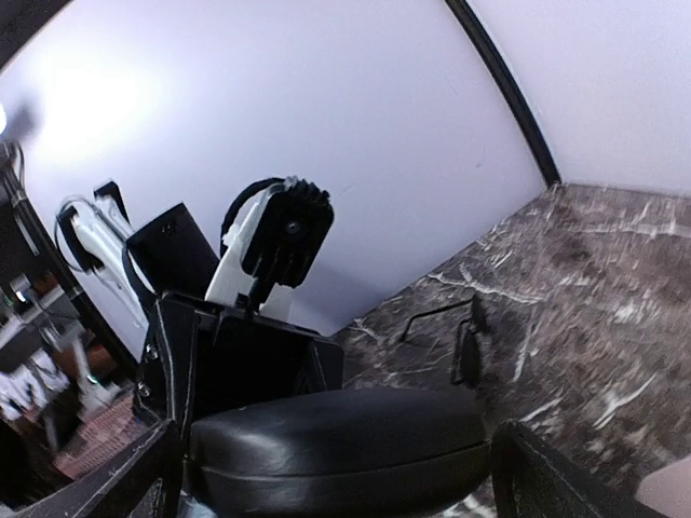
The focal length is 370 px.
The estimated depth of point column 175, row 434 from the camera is 9 cm.
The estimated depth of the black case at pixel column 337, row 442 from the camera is 6 cm.
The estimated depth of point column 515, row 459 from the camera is 8 cm.
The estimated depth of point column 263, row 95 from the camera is 64 cm.
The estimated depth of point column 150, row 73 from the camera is 60 cm.
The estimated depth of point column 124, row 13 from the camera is 56 cm.
